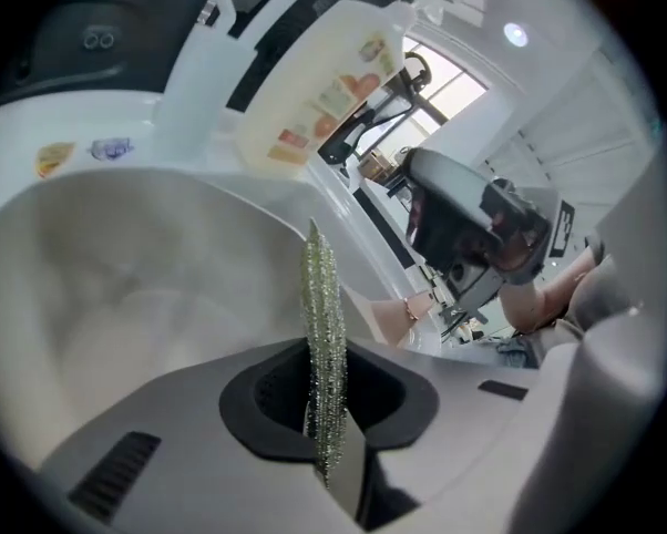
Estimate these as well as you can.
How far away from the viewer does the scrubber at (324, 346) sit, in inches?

Estimated at 3.2 in.

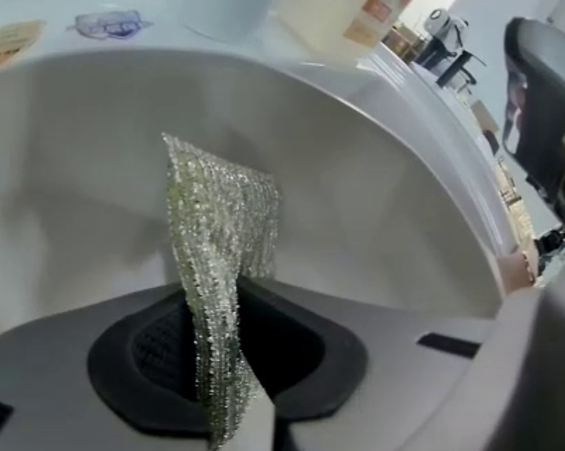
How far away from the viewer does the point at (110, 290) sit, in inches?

Estimated at 3.5 in.

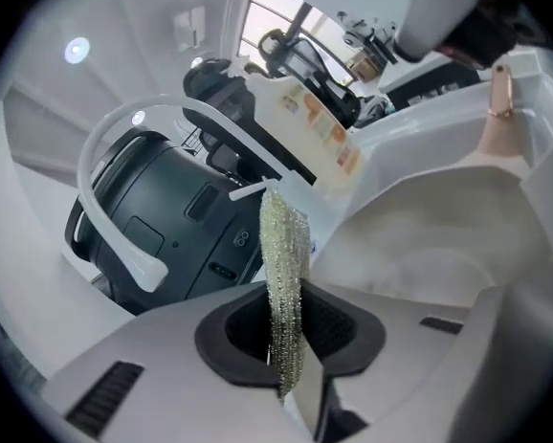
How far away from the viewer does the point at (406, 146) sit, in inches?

Estimated at 7.3 in.

